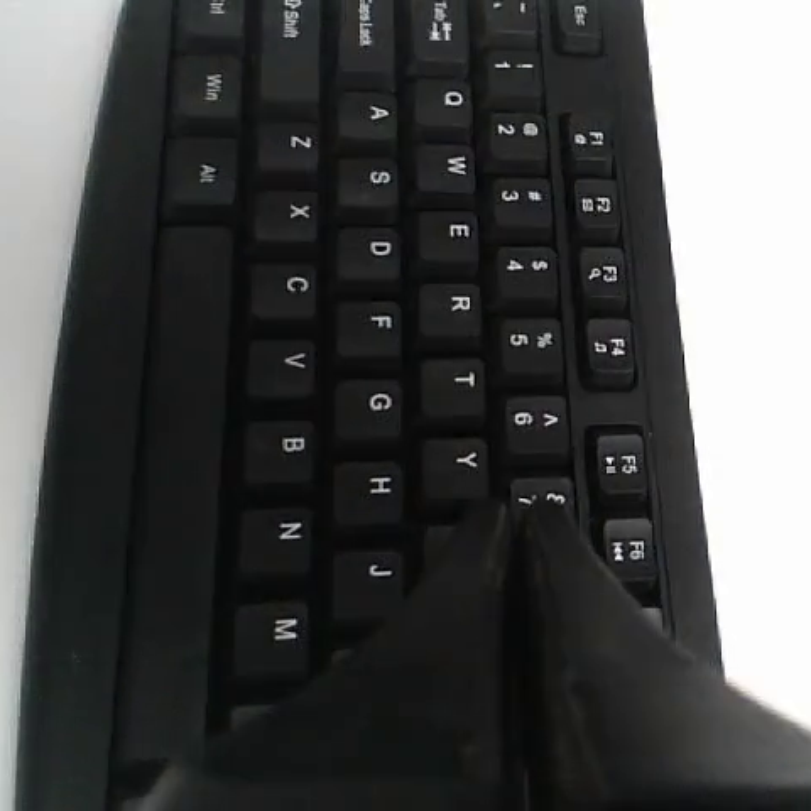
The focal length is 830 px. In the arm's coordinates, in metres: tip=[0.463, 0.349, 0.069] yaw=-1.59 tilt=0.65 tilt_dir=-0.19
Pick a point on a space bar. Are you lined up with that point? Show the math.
Space bar: pixel (174, 536)
Where the gripper would land if lowered straight down: (469, 607)
Gap right in the picture ~ -0.061 m
Gap up in the picture ~ 0.014 m
Picture right, in the arm's axes = (cos(yaw), sin(yaw)) = (cos(-1.59), sin(-1.59)) = (-0.019, -1.000)
Picture up, in the arm's axes = (-sin(yaw), cos(yaw)) = (1.000, -0.019)
Move = gap right * picture right + gap up * picture up = -0.061 * (-0.019, -1.000) + 0.014 * (1.000, -0.019) = (0.015, 0.061) m
Target = tip + move = (0.463, 0.349) + (0.015, 0.061) = (0.478, 0.410) m
Distance to move = sqrt(0.015**2 + 0.061**2) = 0.063 m
Lined up (within 0.02 m)? 0.063 >= 0.02, so no
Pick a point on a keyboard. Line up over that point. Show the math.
Keyboard: pixel (374, 286)
Where the gripper would land if lowered straight down: (469, 607)
Gap right in the picture ~ -0.023 m
Gap up in the picture ~ 0.073 m
Picture right, in the arm's axes = (cos(yaw), sin(yaw)) = (cos(-1.59), sin(-1.59)) = (-0.019, -1.000)
Picture up, in the arm's axes = (-sin(yaw), cos(yaw)) = (1.000, -0.019)
Move = gap right * picture right + gap up * picture up = -0.023 * (-0.019, -1.000) + 0.073 * (1.000, -0.019) = (0.073, 0.022) m
Target = tip + move = (0.463, 0.349) + (0.073, 0.022) = (0.536, 0.371) m
Distance to move = sqrt(0.073**2 + 0.022**2) = 0.076 m
Lined up before moving (within 0.02 m)? 0.076 >= 0.02, so no
